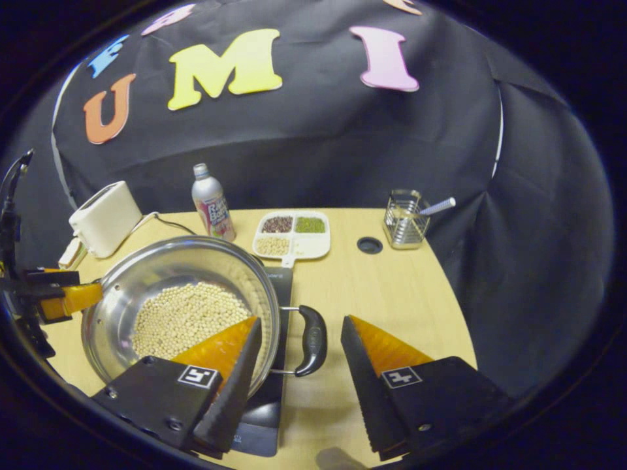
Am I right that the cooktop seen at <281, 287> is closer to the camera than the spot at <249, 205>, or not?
Yes.
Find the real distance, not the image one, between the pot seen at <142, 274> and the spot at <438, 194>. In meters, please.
0.770 meters.
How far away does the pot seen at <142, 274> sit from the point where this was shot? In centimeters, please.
22.3 centimeters.
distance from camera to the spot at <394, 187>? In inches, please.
23.4 inches.
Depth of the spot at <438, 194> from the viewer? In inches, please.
22.9 inches.
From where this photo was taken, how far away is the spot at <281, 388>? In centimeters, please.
17.1 centimeters.
